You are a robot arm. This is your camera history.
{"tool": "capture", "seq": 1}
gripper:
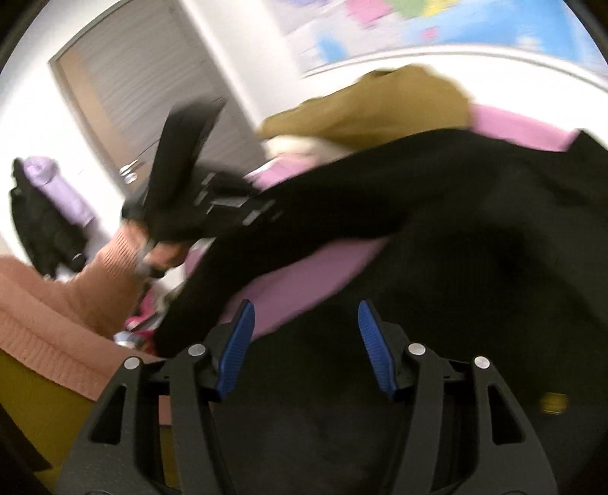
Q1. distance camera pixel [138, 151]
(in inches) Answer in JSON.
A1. {"answer_in": 42.5}

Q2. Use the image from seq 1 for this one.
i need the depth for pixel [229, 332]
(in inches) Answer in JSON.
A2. {"answer_in": 3.4}

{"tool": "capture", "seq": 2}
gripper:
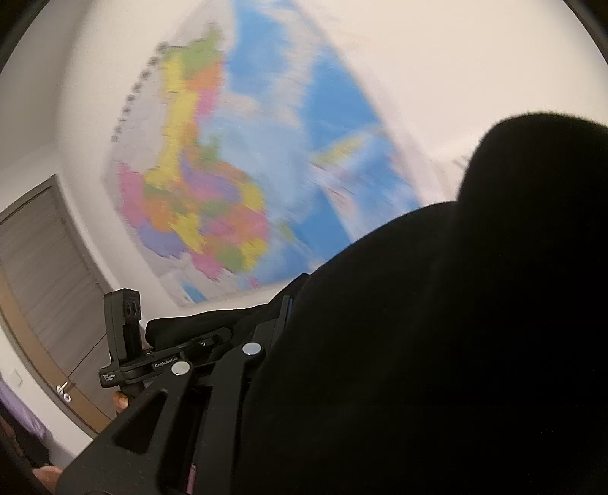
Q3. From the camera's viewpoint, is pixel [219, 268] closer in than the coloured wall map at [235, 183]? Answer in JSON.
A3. {"answer": false}

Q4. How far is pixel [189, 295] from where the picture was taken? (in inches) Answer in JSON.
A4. {"answer_in": 29.2}

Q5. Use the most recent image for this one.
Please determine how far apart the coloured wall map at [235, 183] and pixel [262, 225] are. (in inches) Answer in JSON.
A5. {"answer_in": 3.9}

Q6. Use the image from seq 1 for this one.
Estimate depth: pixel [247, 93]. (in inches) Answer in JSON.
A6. {"answer_in": 45.3}

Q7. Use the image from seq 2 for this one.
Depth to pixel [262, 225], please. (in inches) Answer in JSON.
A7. {"answer_in": 18.1}

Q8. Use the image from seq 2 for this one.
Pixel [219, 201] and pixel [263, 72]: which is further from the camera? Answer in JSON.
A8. {"answer": "pixel [219, 201]"}

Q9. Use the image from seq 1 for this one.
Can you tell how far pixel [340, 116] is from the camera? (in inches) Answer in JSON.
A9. {"answer_in": 12.0}

